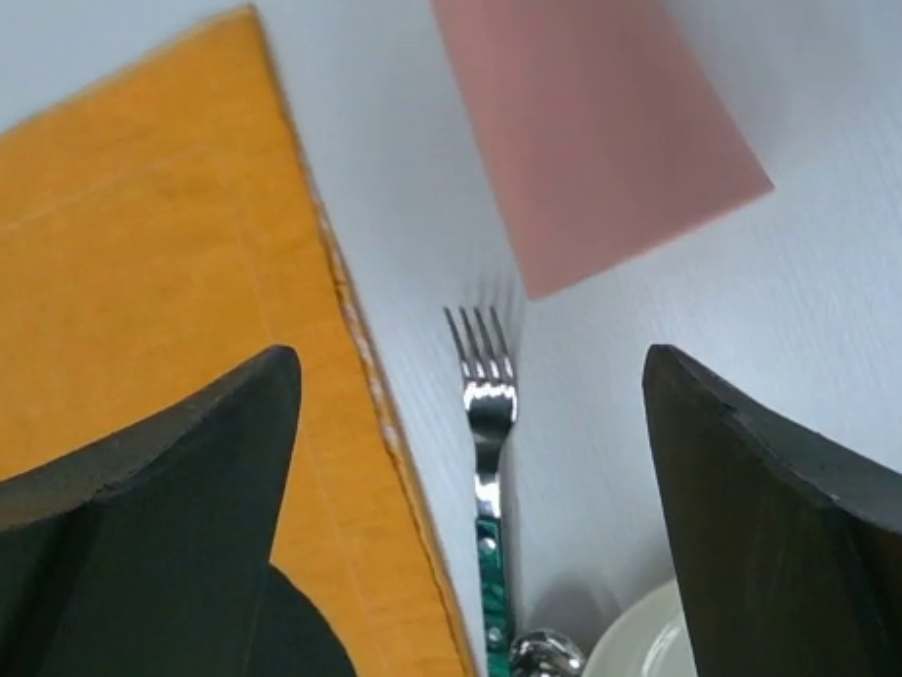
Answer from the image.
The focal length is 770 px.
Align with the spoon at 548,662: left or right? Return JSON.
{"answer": "right"}
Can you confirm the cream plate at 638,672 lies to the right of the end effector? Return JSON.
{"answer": true}
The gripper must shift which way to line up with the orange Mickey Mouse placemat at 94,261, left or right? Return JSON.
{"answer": "left"}
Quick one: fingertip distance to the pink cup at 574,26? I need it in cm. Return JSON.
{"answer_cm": 16.8}
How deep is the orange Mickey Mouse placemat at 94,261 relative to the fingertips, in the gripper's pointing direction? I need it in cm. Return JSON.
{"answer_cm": 17.5}
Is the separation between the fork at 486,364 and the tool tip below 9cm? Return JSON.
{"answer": false}
